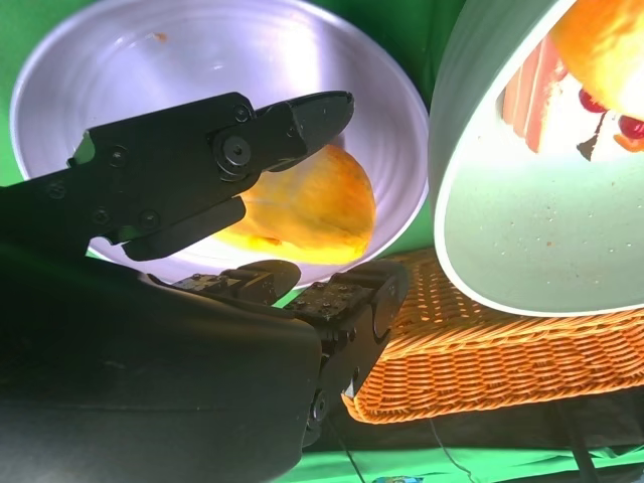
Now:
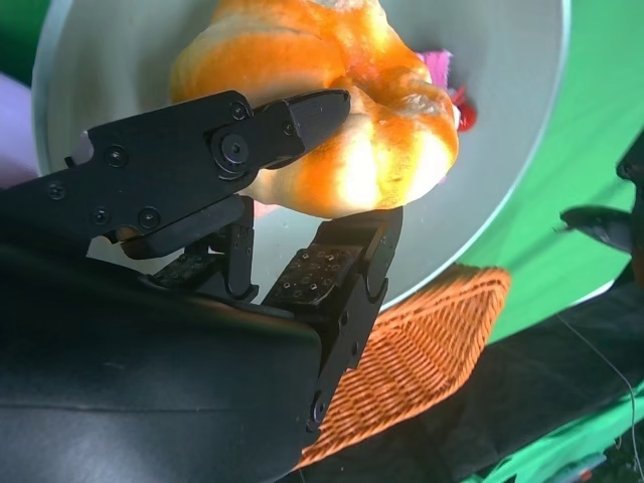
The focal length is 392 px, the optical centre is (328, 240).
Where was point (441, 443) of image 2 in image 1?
[575, 408]
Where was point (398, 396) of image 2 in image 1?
[582, 372]
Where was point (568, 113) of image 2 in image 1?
out of view
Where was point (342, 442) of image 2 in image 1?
[516, 399]
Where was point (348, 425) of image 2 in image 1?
[524, 386]
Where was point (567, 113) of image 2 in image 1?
out of view
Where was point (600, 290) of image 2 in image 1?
out of view
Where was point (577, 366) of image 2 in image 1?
out of view
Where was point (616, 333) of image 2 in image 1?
out of view
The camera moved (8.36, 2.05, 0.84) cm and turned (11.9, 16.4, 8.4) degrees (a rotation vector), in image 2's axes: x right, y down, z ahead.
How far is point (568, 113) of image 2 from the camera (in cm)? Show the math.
Same point in image 1: out of view, so can't triangulate
Depth ≈ 32.4 cm
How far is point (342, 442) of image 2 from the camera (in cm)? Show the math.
Same point in image 1: (516, 399)
Lens distortion: small
With the camera's turn undone = (516, 399) rotated by (-11.9, -16.4, -8.4) degrees = (430, 459)
Shift in x = 430 - 342 = 88 px
Pixels from centre = 430 - 328 = 102 px
Depth = (focal length · move right - pixels from centre · move ahead) / shift = (392 · 8.36 - 102 · 0.84) / 88 = (3277.12 - 85.68) / 88 = 3191.44 / 88 = 36.3 cm
